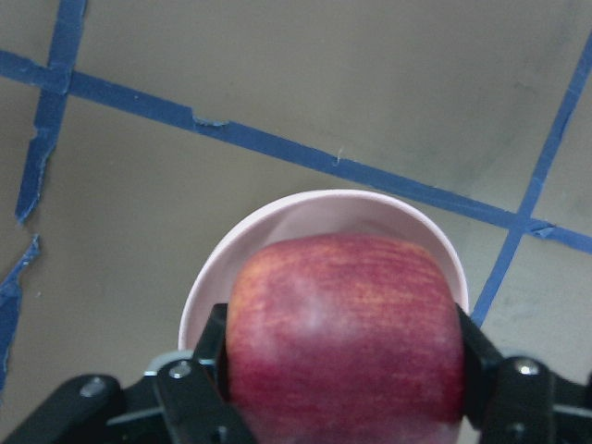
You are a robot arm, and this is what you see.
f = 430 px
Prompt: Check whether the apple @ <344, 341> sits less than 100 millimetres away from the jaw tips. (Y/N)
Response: Y

